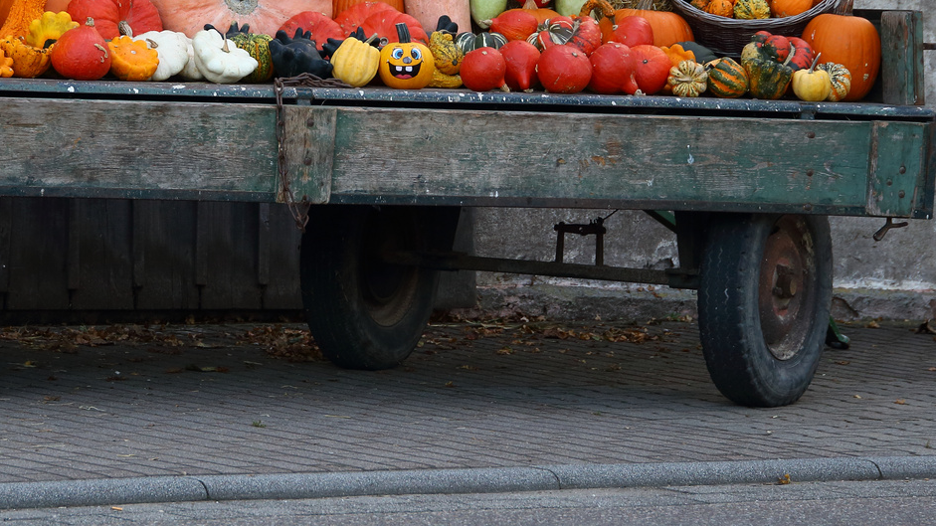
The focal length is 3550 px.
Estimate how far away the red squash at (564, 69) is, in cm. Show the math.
Edge pixels: (537, 70), (591, 70)
Real size ≈ 18.1 cm
Size in pixels = 591 - 537 = 54 px
Distance from the camera = focal length * real size / size in pixels = 3550 * 18.1 / 54 = 1189.9 cm
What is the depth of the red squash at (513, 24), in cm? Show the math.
Edge pixels: (490, 25), (538, 24)
Real size ≈ 16.9 cm
Size in pixels = sqrt((538 - 490)^2 + (25 - 24)^2) = 48 px
Distance from the camera = focal length * real size / size in pixels = 3550 * 16.9 / 48 = 1249.9 cm
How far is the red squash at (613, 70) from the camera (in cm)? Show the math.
Edge pixels: (613, 41), (613, 94)
Real size ≈ 17.7 cm
Size in pixels = 94 - 41 = 53 px
Distance from the camera = focal length * real size / size in pixels = 3550 * 17.7 / 53 = 1185.6 cm
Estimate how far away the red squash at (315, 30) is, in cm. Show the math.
Edge pixels: (290, 17), (343, 40)
Real size ≈ 19.8 cm
Size in pixels = sqrt((343 - 290)^2 + (40 - 17)^2) = 58 px
Distance from the camera = focal length * real size / size in pixels = 3550 * 19.8 / 58 = 1211.9 cm
